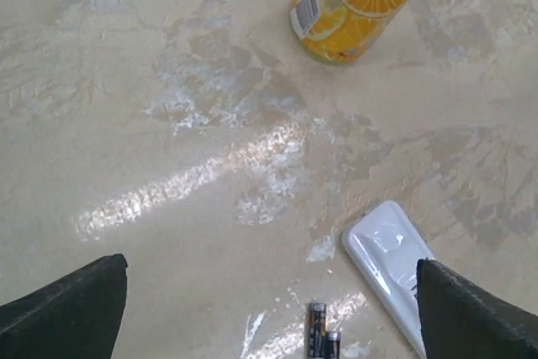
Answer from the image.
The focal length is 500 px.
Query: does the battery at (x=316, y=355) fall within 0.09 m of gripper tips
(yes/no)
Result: no
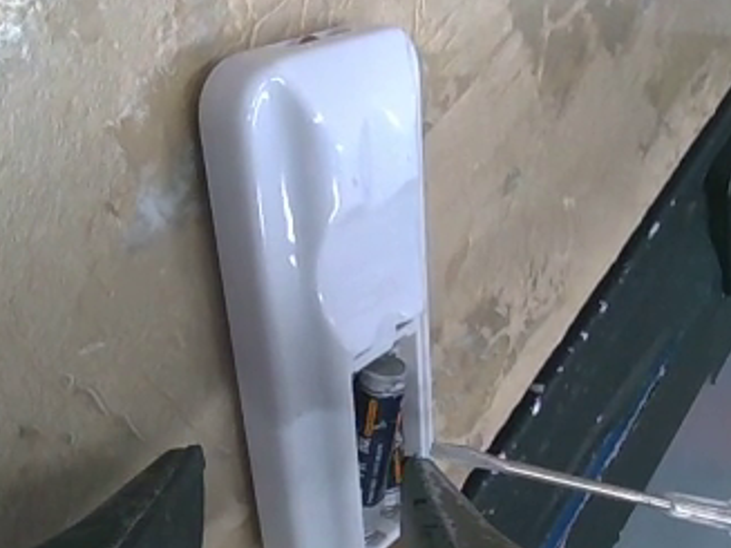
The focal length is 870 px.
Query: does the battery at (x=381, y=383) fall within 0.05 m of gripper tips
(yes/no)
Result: yes
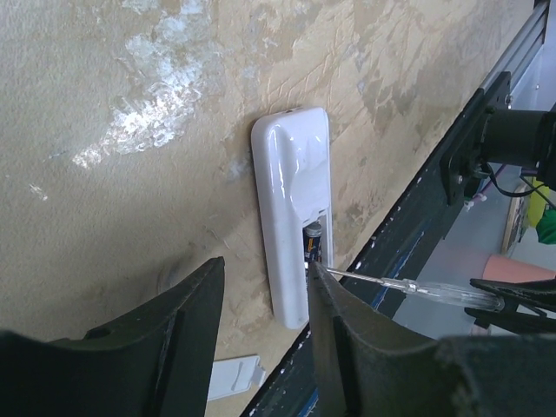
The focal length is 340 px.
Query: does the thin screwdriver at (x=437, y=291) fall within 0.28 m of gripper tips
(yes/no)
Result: yes
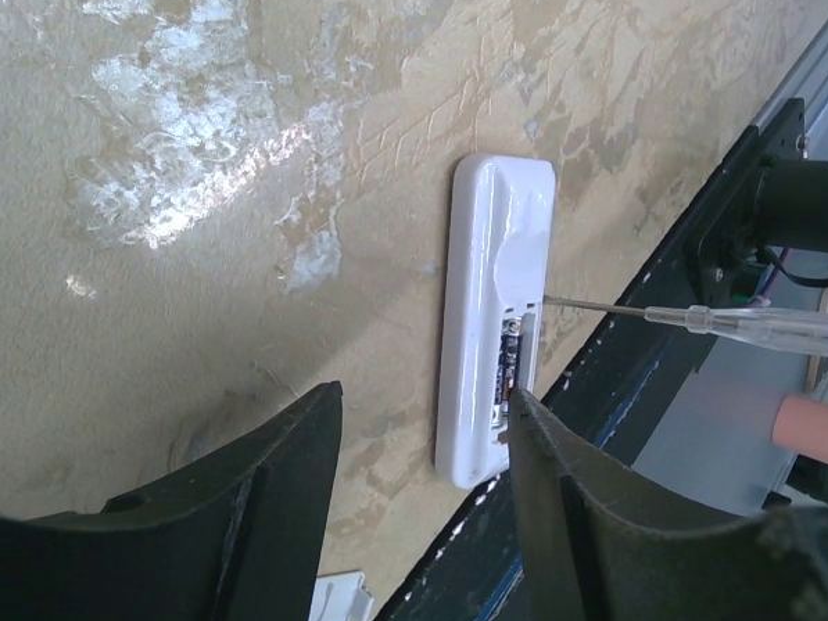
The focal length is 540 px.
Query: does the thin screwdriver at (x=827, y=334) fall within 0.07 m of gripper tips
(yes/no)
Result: no
